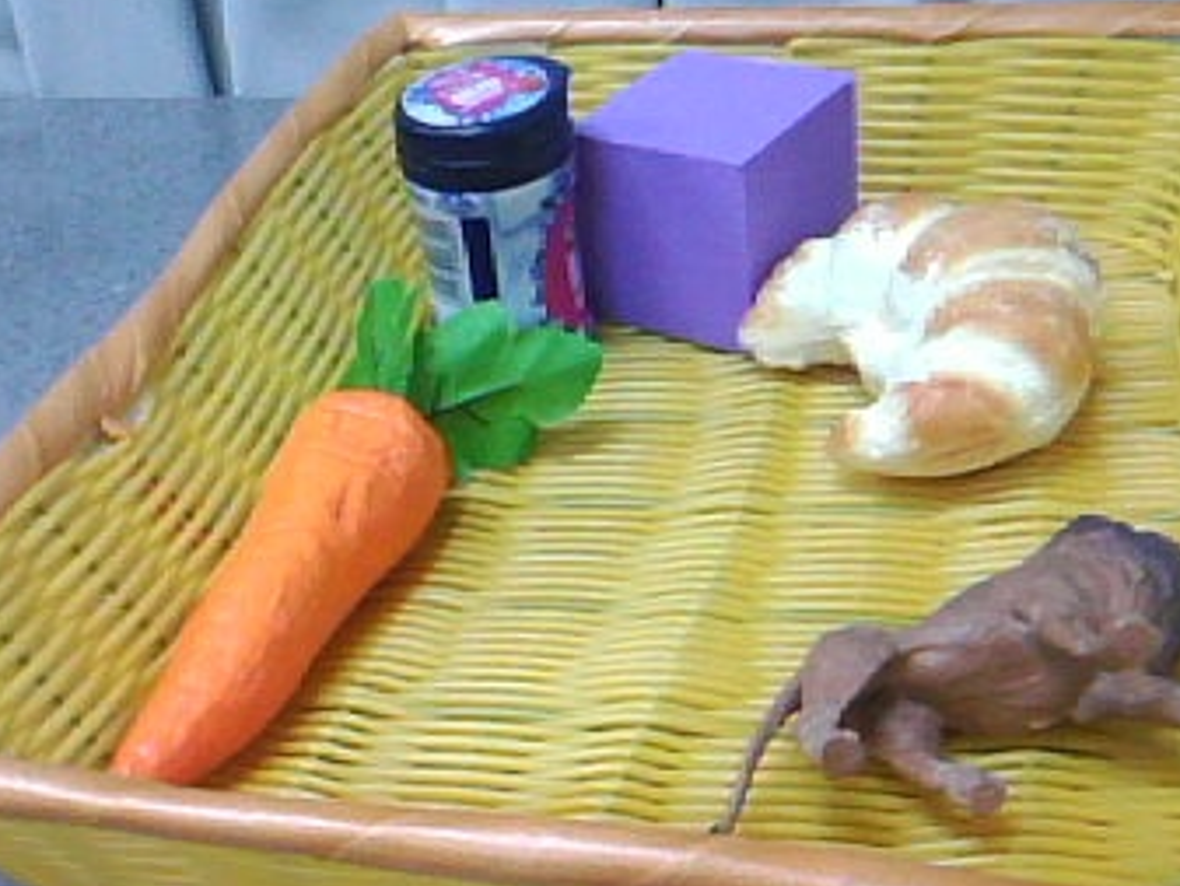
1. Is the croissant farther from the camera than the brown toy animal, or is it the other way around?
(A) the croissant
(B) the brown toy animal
A
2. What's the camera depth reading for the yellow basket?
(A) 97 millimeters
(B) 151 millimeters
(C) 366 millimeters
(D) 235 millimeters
C
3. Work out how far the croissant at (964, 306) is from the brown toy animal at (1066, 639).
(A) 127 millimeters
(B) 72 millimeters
A
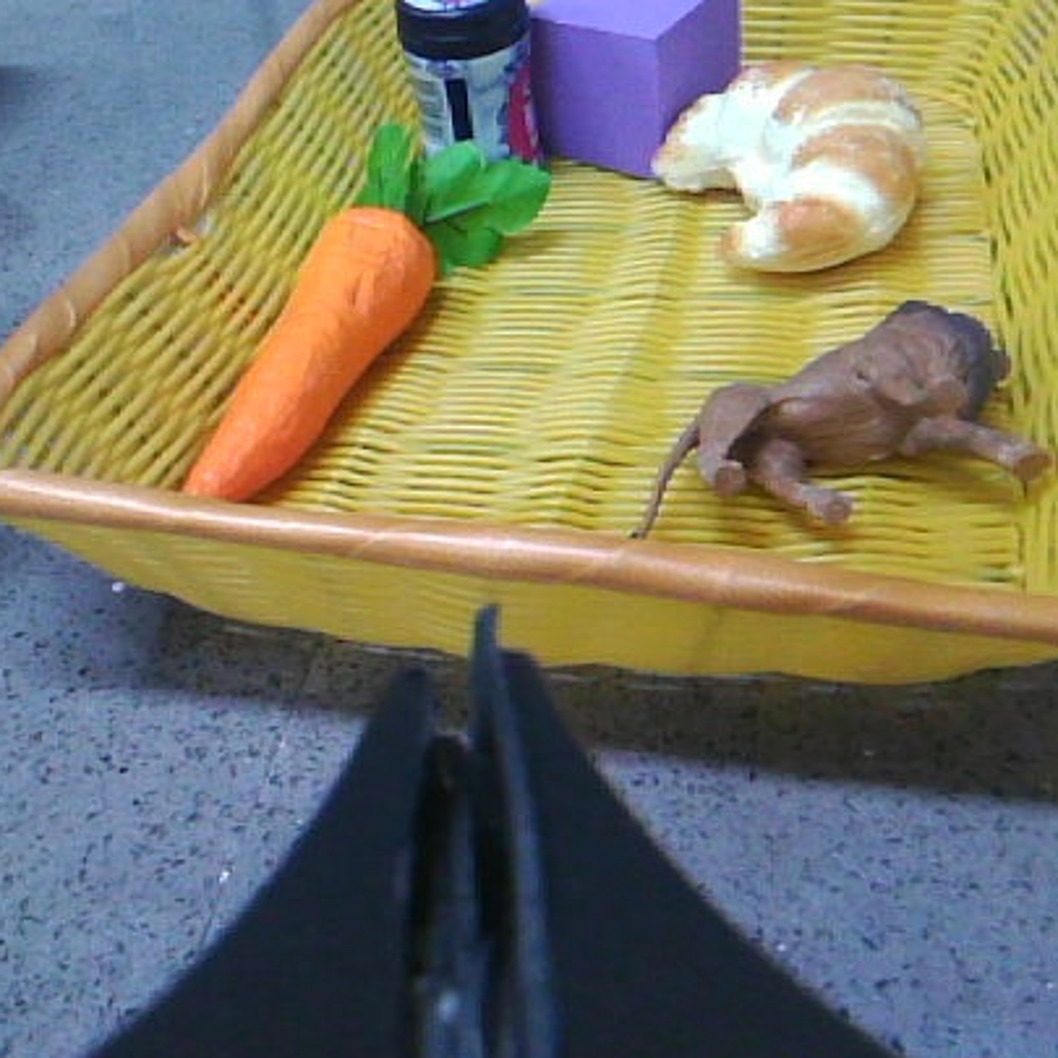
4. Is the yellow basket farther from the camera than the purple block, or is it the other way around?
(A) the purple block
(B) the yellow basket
A
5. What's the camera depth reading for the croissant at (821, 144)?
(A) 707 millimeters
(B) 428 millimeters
B
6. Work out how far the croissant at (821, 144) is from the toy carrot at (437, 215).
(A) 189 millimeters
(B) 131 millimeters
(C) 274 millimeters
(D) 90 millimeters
B
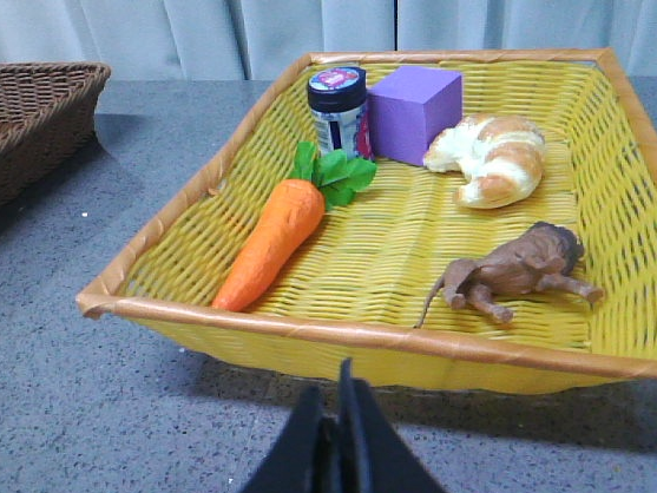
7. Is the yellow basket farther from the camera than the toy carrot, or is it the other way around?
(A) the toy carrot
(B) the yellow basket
A
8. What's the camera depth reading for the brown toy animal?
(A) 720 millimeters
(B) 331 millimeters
B
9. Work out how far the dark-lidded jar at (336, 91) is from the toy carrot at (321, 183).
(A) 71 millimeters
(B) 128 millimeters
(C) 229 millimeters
A
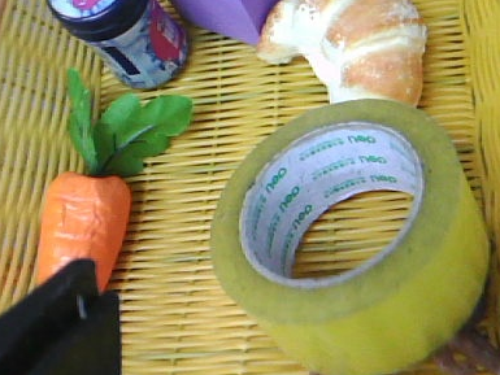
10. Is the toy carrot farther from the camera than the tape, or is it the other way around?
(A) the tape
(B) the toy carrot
B
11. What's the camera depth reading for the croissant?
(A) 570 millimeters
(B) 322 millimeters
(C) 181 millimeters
B
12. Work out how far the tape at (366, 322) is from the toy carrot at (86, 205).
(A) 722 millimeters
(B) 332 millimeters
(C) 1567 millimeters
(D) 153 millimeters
D
